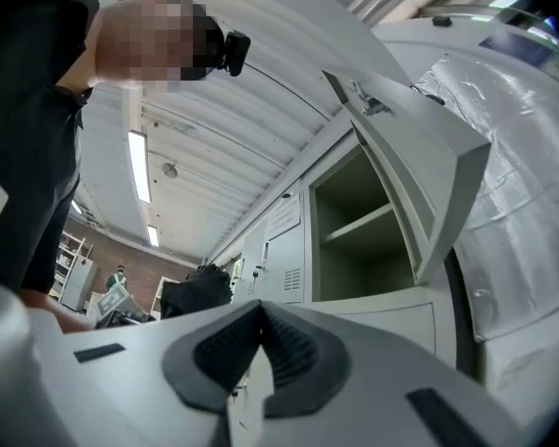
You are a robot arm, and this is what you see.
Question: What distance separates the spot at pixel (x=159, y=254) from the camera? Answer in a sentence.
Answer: In this image, the depth of the spot at pixel (x=159, y=254) is roughly 11.6 ft.

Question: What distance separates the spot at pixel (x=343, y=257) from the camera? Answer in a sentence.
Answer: In this image, the depth of the spot at pixel (x=343, y=257) is roughly 1.8 ft.

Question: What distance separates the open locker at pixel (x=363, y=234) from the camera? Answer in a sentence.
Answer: In this image, the depth of the open locker at pixel (x=363, y=234) is roughly 1.4 ft.

